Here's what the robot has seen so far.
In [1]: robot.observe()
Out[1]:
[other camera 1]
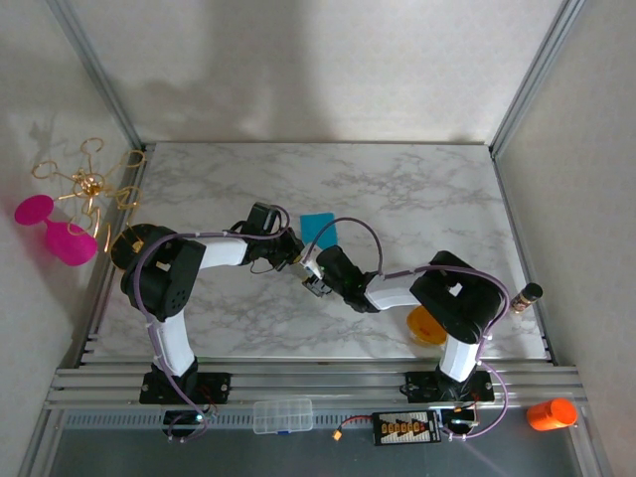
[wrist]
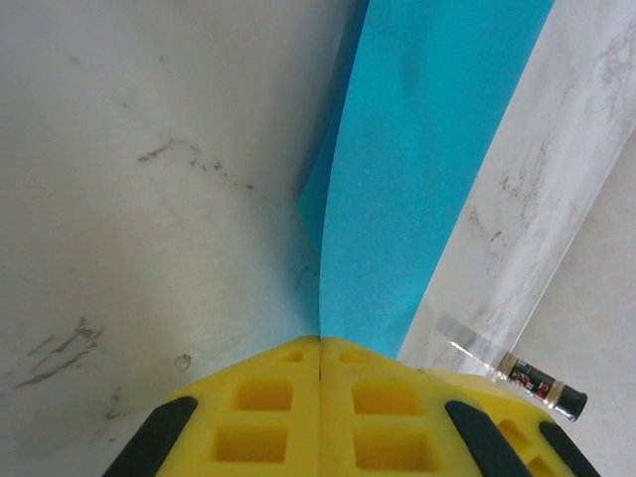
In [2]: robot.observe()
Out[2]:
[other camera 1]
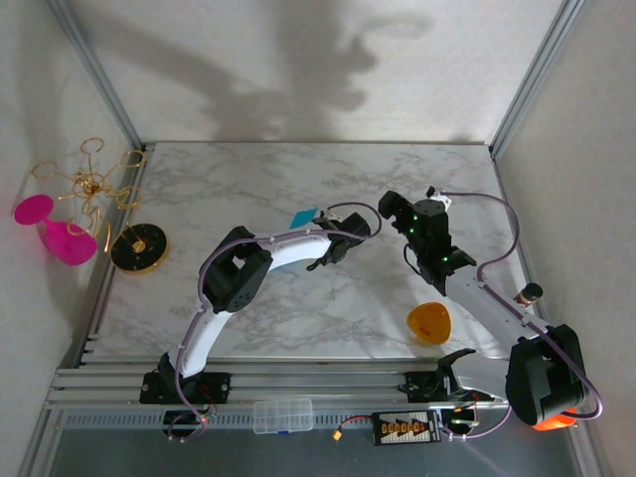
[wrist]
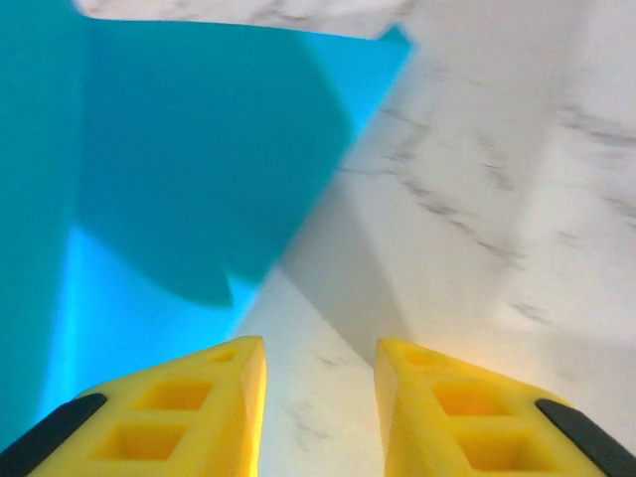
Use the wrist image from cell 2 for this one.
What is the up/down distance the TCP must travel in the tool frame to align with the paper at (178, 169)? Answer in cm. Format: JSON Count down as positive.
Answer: {"down_cm": -3.4}
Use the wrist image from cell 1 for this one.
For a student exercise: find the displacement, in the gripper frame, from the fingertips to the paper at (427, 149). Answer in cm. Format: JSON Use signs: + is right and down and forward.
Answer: {"right_cm": 3.2, "down_cm": -3.7, "forward_cm": 5.0}
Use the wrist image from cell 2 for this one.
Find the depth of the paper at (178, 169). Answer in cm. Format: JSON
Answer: {"estimate_cm": 11.3}
